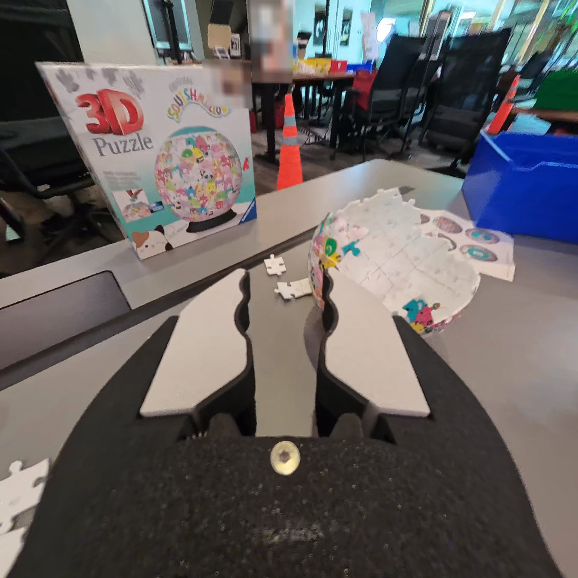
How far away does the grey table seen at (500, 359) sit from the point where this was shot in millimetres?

Its depth is about 218 millimeters.

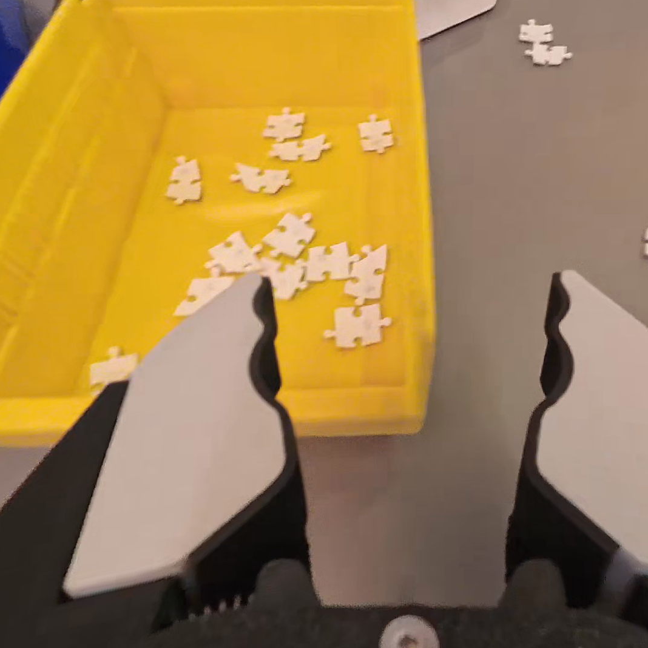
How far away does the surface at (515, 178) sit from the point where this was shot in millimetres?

Its depth is about 340 millimeters.

